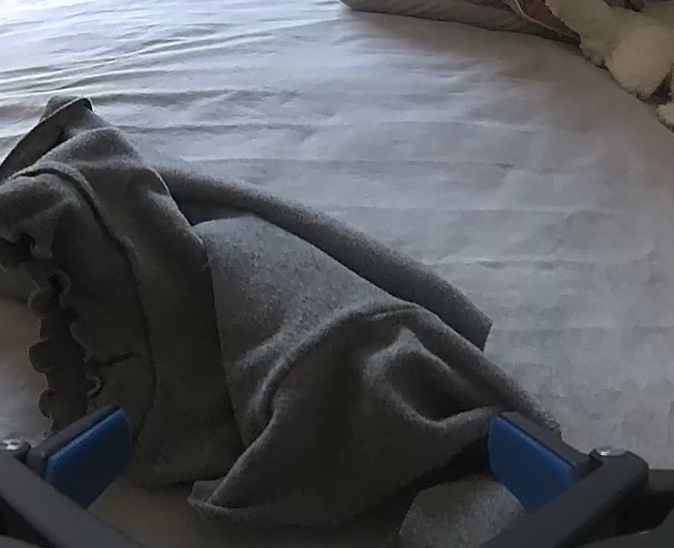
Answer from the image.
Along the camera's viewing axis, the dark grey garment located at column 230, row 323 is 21.9 cm out.
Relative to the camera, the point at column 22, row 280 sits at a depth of 26.5 cm.
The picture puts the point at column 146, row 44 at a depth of 58.7 cm.
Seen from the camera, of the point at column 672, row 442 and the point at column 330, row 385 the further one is the point at column 672, row 442.
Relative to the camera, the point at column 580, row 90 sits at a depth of 55.0 cm.
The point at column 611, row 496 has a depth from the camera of 7.1 cm.
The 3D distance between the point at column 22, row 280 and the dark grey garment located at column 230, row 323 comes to 13.6 cm.
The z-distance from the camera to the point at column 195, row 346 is 22.6 cm.
